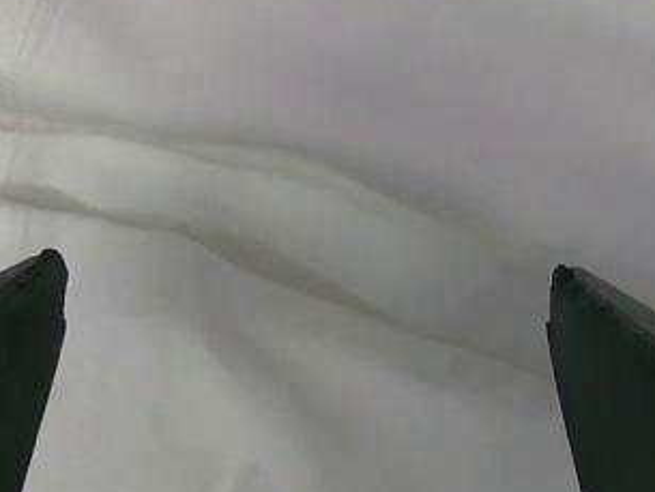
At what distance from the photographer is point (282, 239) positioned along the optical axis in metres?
0.199

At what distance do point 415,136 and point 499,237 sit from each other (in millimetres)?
31

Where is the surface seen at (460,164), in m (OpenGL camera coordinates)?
(0.031, 0.019, -0.193)

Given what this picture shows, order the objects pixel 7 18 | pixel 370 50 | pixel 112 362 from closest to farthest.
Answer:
pixel 7 18
pixel 370 50
pixel 112 362

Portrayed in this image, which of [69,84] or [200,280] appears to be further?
[200,280]

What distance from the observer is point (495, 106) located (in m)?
0.189

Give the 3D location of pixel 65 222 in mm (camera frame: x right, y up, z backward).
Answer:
(-61, 6, -198)

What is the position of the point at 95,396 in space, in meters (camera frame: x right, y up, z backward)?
(-0.056, -0.036, -0.208)

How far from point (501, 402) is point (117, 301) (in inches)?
3.80

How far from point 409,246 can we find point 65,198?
8.2cm

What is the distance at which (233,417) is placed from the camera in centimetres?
21.2

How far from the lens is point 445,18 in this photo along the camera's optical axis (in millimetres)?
184

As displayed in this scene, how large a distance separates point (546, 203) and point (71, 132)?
111mm

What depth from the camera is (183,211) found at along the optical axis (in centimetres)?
19.8

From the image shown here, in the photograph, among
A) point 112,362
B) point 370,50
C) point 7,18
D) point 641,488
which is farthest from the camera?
point 112,362

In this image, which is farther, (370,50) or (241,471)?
(241,471)

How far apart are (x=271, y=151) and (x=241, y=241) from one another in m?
0.023

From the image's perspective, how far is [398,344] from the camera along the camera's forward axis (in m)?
0.205

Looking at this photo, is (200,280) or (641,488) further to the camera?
(200,280)

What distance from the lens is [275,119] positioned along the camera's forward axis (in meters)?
0.191

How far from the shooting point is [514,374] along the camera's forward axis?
0.207 metres

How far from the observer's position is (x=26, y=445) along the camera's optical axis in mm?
136

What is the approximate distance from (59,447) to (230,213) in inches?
2.70
